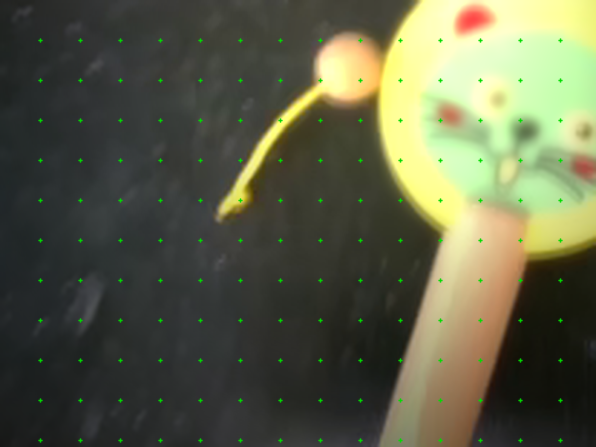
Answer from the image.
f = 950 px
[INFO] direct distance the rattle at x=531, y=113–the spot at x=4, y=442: 12.0cm
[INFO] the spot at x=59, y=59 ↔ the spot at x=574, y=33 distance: 9.5cm
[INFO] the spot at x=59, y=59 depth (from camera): 18.6cm
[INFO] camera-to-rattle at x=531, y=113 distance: 15.5cm
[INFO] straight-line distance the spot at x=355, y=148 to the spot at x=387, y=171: 0.7cm
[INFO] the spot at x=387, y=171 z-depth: 17.2cm
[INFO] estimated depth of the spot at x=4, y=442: 19.0cm
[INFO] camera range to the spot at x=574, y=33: 15.4cm
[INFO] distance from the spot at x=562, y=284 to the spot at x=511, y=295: 1.6cm
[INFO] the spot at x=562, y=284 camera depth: 16.3cm
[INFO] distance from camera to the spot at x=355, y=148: 17.3cm
